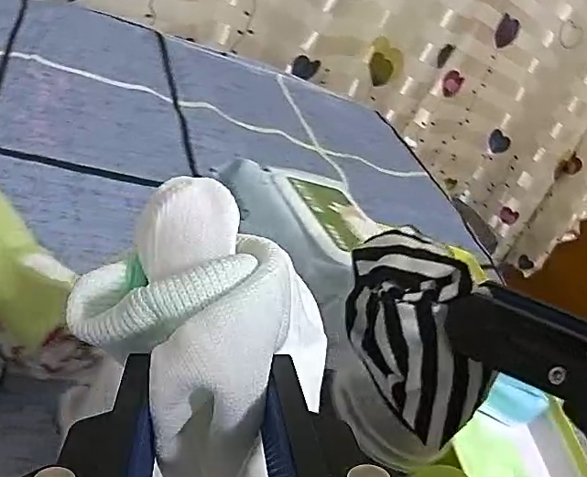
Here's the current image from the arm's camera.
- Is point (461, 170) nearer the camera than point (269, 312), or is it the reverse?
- Point (269, 312).
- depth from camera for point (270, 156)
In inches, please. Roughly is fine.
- 20 inches.
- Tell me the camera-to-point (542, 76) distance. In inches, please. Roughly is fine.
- 37 inches.
